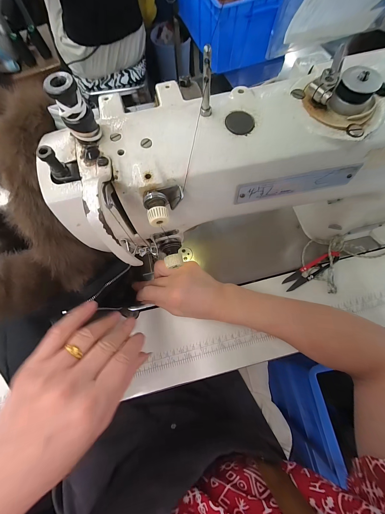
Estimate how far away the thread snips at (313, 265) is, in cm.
33.8
